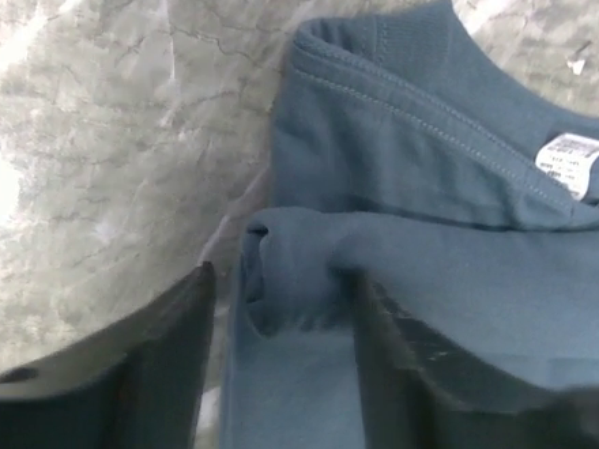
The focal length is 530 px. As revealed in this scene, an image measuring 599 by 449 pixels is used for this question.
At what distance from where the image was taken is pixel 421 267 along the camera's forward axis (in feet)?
0.56

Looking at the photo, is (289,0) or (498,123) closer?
(289,0)

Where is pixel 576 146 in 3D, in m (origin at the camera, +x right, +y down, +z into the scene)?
(0.106, -0.030, 0.201)

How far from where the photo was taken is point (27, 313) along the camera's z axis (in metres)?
0.16

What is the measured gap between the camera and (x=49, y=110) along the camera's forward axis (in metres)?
0.15

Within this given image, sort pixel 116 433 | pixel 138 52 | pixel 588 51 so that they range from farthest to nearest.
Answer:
1. pixel 588 51
2. pixel 138 52
3. pixel 116 433

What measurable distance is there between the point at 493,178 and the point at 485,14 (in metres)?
0.06

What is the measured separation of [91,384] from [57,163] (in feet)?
0.32

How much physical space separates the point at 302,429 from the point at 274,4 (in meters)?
0.14

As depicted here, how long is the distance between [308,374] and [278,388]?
0.01 m

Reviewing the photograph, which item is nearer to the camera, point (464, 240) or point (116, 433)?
point (116, 433)

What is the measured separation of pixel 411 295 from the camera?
17.4 centimetres

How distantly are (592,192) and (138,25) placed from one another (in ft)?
0.58

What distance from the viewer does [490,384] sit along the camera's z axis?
0.242ft

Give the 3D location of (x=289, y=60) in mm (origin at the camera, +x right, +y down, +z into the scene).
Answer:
(-3, -49, 160)

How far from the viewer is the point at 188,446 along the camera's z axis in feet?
0.40

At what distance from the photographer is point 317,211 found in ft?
0.55

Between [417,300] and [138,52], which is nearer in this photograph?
[138,52]

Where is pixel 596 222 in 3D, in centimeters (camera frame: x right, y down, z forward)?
(11.8, -0.1, 20.8)

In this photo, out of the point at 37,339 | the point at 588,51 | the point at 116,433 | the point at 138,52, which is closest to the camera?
the point at 116,433

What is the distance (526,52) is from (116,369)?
0.17 m

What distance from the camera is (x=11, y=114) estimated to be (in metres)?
0.14

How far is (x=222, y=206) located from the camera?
6.74 inches
